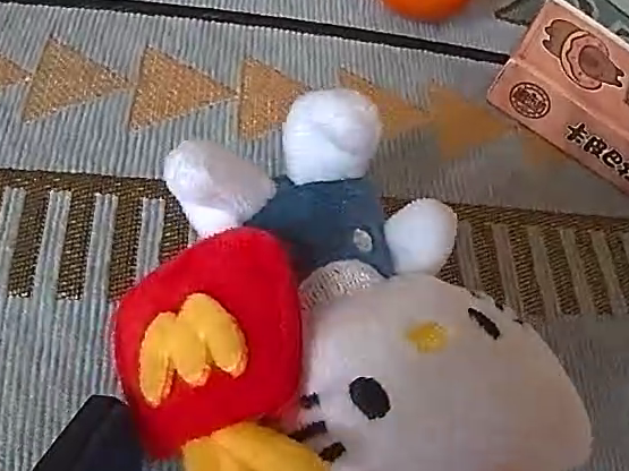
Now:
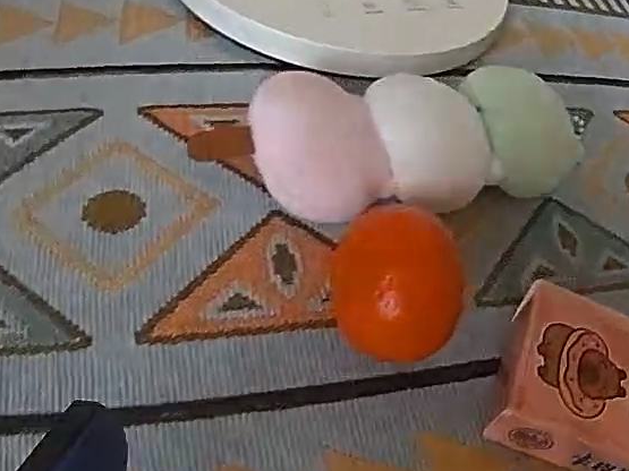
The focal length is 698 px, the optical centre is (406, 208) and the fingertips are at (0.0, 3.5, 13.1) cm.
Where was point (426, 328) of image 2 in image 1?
out of view
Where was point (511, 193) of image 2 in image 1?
out of view
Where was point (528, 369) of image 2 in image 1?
[534, 40]
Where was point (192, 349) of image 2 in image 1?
out of view
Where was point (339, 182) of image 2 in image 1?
out of view
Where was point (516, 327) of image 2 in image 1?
[528, 28]
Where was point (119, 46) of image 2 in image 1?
out of view
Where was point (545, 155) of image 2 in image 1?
out of view
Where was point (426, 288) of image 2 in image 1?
out of view
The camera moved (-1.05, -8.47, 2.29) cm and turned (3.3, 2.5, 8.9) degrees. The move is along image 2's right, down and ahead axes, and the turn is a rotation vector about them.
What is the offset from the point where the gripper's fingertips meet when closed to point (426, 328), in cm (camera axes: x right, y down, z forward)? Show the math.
Match in image 1: out of view, so can't triangulate
Estimated depth ~ 17.0 cm
Right of the camera = (x - centre x) * depth / focal length = (426 - 406) * 17.0 / 698 = 0.5 cm
Down from the camera = (y - centre y) * depth / focal length = (328 - 208) * 17.0 / 698 = 2.9 cm
From the fingertips = (right, down, depth) - fingertips = (0.5, 2.9, 17.0) - (0.0, 3.5, 13.1) = (0.5, -0.6, 3.9) cm
Would the fingertips close on that exact spot? no
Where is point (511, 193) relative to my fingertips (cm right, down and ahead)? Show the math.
Match in image 1: out of view, so can't triangulate
Estimated depth ~ 23.4 cm
Right of the camera = (x - centre x) * depth / focal length = (511 - 406) * 23.4 / 698 = 3.5 cm
Down from the camera = (y - centre y) * depth / focal length = (193 - 208) * 23.4 / 698 = -0.5 cm
From the fingertips = (right, down, depth) - fingertips = (3.5, -0.5, 23.4) - (0.0, 3.5, 13.1) = (3.5, -4.0, 10.3) cm
Would the fingertips close on that exact spot? no
